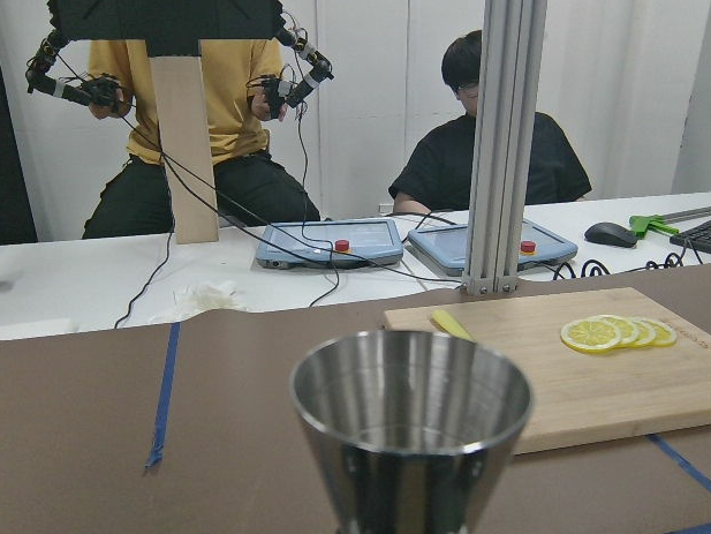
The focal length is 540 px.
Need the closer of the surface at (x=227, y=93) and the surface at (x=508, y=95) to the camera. surface at (x=508, y=95)
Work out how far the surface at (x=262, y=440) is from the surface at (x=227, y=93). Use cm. 128.6
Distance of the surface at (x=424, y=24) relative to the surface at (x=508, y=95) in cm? 204.6
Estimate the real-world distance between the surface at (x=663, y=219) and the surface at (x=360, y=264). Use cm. 78.8
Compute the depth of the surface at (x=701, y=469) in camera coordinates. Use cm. 40.5
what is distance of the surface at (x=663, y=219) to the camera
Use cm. 130.0
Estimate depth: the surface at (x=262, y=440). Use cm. 44.4
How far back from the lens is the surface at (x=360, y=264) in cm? 105.2
